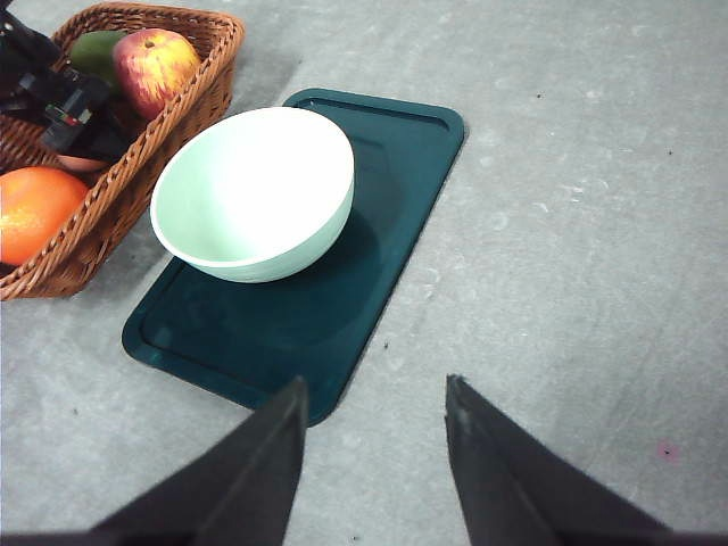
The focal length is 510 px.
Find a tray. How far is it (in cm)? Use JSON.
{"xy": [236, 340], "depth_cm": 33.5}
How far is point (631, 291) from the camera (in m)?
0.308
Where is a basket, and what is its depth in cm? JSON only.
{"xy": [120, 193], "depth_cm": 37.3}
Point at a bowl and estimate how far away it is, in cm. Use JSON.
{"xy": [251, 199], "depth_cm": 37.0}
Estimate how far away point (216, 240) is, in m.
0.348
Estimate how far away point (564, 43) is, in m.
0.434
